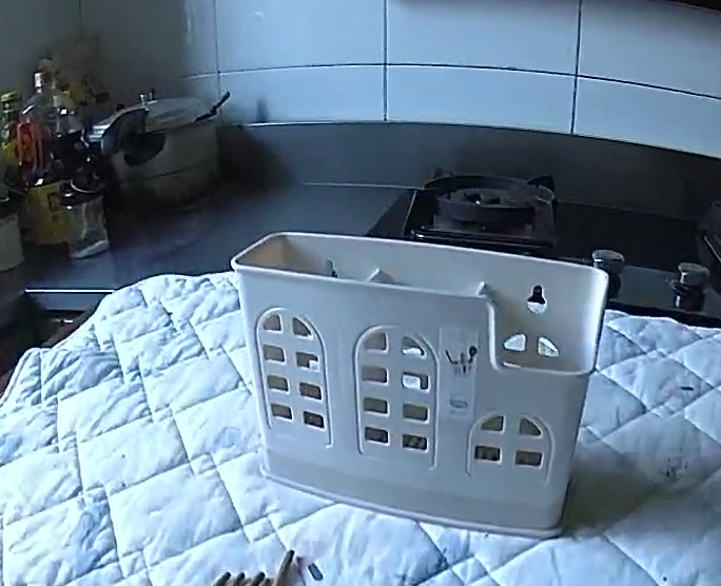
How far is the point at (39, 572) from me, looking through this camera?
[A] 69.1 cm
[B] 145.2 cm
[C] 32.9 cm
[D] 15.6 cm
[C]
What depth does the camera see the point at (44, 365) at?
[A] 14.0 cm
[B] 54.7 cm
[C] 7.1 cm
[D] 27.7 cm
[B]
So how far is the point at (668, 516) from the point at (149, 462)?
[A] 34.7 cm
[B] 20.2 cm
[A]
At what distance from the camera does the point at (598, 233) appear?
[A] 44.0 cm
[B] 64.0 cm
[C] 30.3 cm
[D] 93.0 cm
[D]
